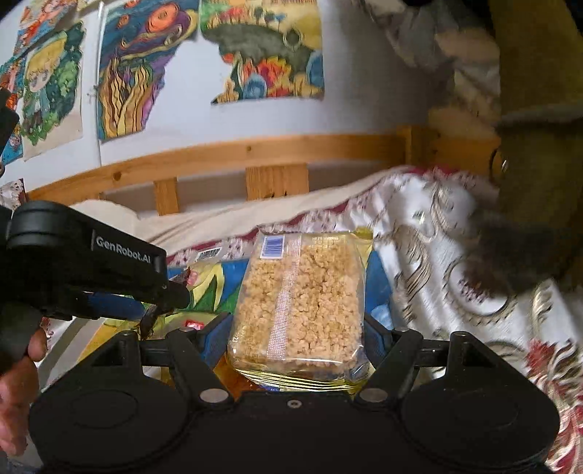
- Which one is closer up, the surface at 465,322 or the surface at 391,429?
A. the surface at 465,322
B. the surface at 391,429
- B. the surface at 391,429
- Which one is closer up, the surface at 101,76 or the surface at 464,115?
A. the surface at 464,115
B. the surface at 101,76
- A. the surface at 464,115
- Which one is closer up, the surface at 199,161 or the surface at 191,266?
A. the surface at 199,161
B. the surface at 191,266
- B. the surface at 191,266
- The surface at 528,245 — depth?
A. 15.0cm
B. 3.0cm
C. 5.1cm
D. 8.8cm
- A. 15.0cm
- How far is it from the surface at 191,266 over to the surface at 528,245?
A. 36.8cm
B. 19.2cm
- A. 36.8cm
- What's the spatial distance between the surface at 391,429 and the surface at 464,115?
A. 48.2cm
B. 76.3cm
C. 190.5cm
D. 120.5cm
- A. 48.2cm
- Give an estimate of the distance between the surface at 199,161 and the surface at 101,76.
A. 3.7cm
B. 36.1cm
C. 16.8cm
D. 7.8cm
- B. 36.1cm
